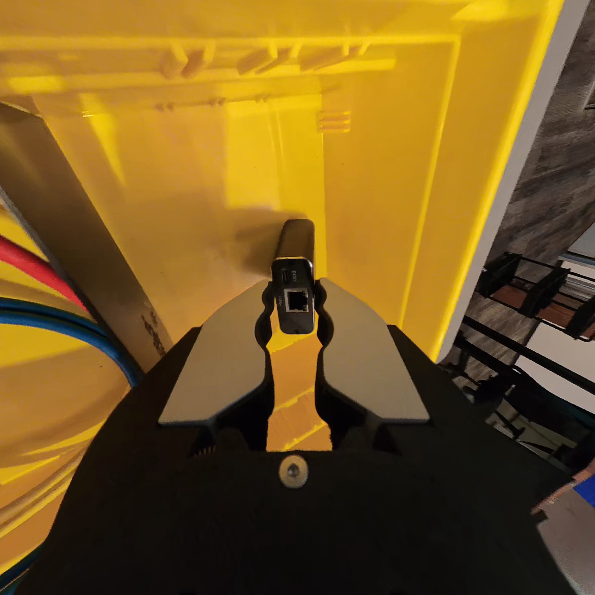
Operator: Looking at this photo, would you say the point at (468, 324) is nearer to the camera than the point at (390, 32)?
[a] No
[b] Yes
Robot: a
Operator: Which is more close to camera, the point at (385, 286) or the point at (90, 33)?
[a] the point at (90, 33)
[b] the point at (385, 286)
Robot: a
Operator: For this image, is the point at (564, 50) less than 0.09 metres away from the camera?
[a] No
[b] Yes
Robot: a
Operator: What's the distance to the point at (271, 154) from the camera position?
[a] 0.64 metres
[b] 0.15 metres
[c] 0.31 metres
Robot: b
Operator: How far apart, point to point, are the point at (385, 286) and the point at (271, 154)?
[a] 0.20 metres
[b] 0.37 metres
[c] 0.69 metres
[d] 0.11 metres
Robot: d
Operator: Along the viewing direction, how far away is the point at (509, 174)?
[a] 0.08 metres
[b] 0.15 metres
[c] 0.55 metres
[d] 0.29 metres
Robot: d
